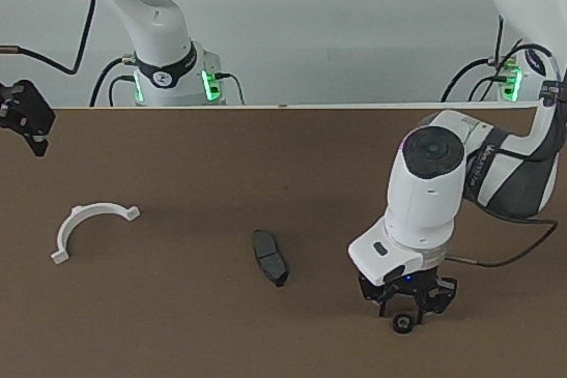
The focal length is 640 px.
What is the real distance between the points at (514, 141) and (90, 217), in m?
0.72
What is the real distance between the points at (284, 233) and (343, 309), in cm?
17.5
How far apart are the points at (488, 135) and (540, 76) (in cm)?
62.8
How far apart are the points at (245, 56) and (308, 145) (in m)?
0.86
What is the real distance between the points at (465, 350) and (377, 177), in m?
0.36
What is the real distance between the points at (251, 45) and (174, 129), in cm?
76.6
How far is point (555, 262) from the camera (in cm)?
104.3
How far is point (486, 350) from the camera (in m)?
0.95
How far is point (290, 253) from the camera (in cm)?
104.4
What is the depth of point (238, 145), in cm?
118.2
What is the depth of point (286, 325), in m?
0.97
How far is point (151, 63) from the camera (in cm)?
126.4
